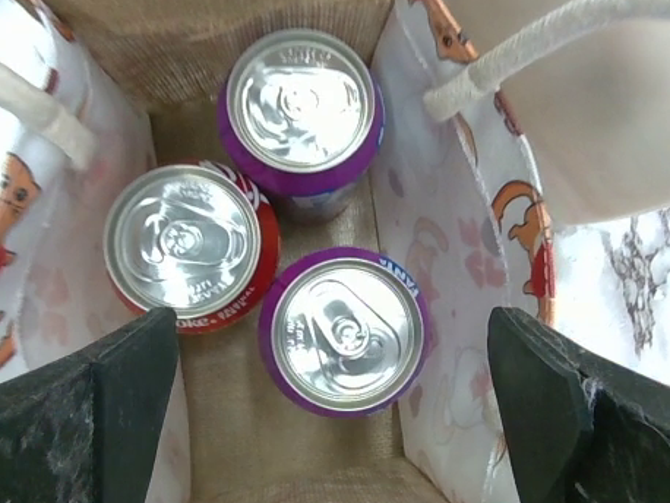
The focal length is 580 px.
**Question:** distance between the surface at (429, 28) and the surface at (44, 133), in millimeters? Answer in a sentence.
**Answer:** The segment joining the surface at (429, 28) and the surface at (44, 133) has a length of 122 millimeters.

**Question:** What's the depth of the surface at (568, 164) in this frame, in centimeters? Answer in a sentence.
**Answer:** Measured from the camera, the surface at (568, 164) is 20.0 centimeters away.

